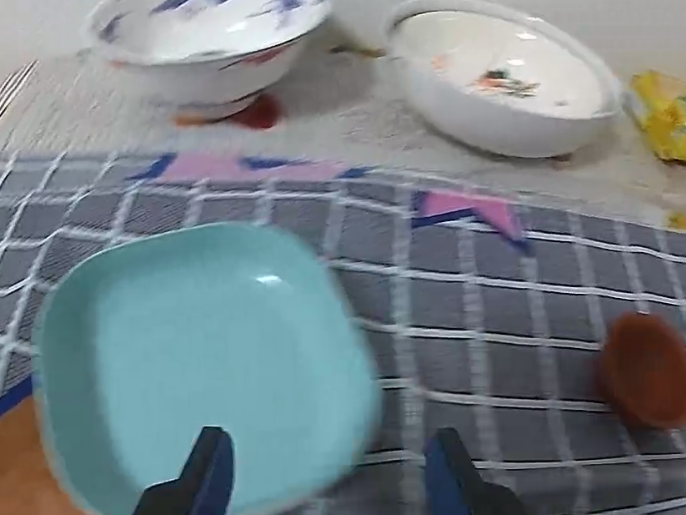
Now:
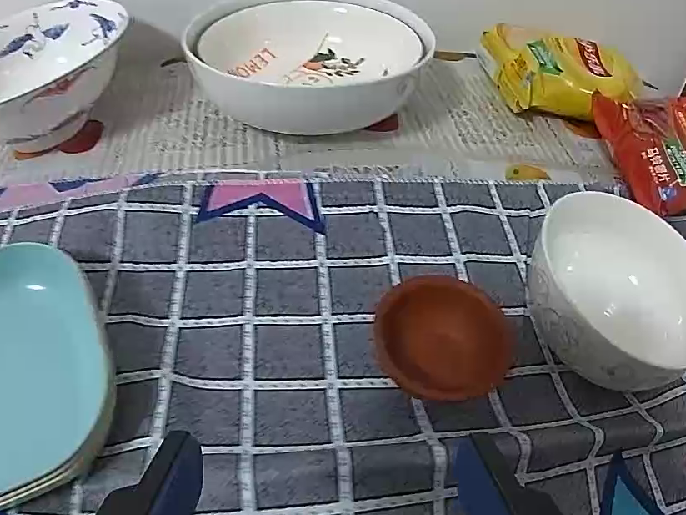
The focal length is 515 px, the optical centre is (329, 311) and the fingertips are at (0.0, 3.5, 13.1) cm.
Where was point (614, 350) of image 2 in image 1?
out of view
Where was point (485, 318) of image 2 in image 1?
[680, 357]
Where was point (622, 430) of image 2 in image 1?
out of view
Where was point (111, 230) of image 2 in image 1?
[325, 222]
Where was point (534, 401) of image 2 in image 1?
out of view
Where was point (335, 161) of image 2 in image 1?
[529, 185]
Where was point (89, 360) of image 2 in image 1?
[342, 363]
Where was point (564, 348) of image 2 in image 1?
out of view
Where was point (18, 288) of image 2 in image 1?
[240, 272]
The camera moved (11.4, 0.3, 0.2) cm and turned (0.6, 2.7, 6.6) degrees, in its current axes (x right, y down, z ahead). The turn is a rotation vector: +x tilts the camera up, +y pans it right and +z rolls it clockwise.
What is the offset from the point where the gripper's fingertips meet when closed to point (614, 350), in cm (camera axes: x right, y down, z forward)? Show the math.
Same point in image 1: out of view, so can't triangulate
Depth by eye ≈ 21.5 cm
Right of the camera ≈ 13.4 cm
Down from the camera ≈ 1.9 cm
From the fingertips = (right, down, depth) − fingertips = (13.4, 1.9, 21.5) − (0.0, 3.5, 13.1) = (13.4, -1.6, 8.4) cm
Between the fingers? no
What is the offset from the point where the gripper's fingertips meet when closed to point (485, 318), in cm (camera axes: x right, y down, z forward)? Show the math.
Same point in image 1: (680, 357)
Lens distortion: too large to triangulate
Depth by eye ≈ 26.1 cm
Right of the camera ≈ 8.2 cm
Down from the camera ≈ 0.4 cm
From the fingertips = (right, down, depth) − fingertips = (8.2, 0.4, 26.1) − (0.0, 3.5, 13.1) = (8.2, -3.1, 13.0) cm
Between the fingers? no
